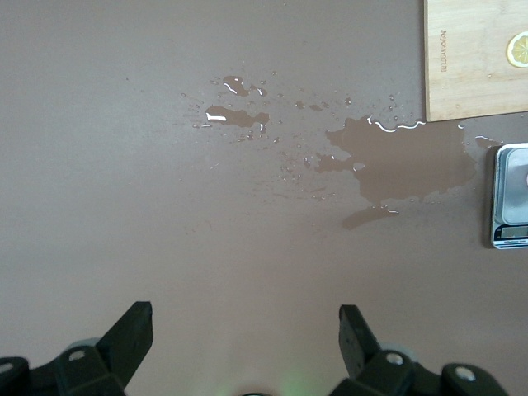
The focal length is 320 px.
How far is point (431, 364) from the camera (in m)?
0.690
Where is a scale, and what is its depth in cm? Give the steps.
Pixel: (510, 185)
Opposite edges: (509, 144), (509, 247)
Size in the image = 247 - 144 = 103 px
Physical size ~ 20.0 cm
Distance = focal length * physical size / size in the image = 320 * 20.0 / 103 = 62.1 cm
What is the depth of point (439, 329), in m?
0.676
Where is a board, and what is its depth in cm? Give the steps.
Pixel: (472, 80)
Opposite edges: (425, 60), (507, 60)
Size in the image = 507 - 425 = 82 px
Physical size ~ 14.3 cm
Distance = focal length * physical size / size in the image = 320 * 14.3 / 82 = 55.8 cm
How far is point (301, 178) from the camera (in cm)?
61.8
